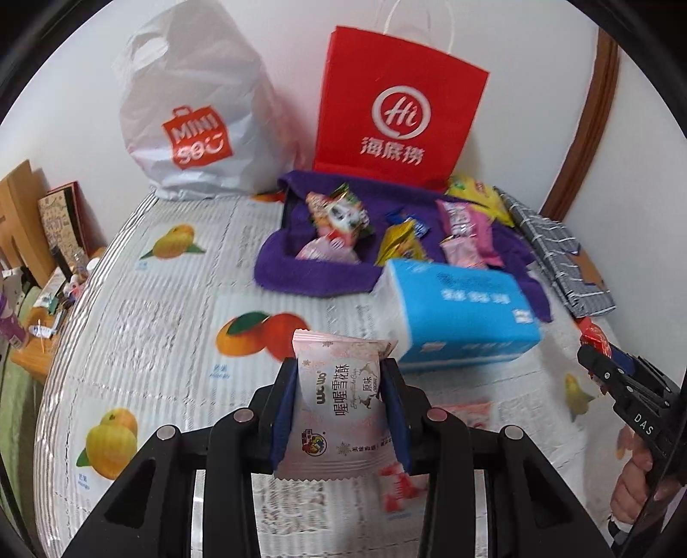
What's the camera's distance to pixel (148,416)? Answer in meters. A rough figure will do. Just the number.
0.15
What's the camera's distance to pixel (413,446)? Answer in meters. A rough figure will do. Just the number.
0.07
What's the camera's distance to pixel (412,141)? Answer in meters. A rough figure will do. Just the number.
0.34
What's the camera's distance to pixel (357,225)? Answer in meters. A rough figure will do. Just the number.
0.26
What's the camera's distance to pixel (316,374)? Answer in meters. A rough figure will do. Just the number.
0.11
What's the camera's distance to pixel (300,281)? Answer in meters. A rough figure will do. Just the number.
0.24
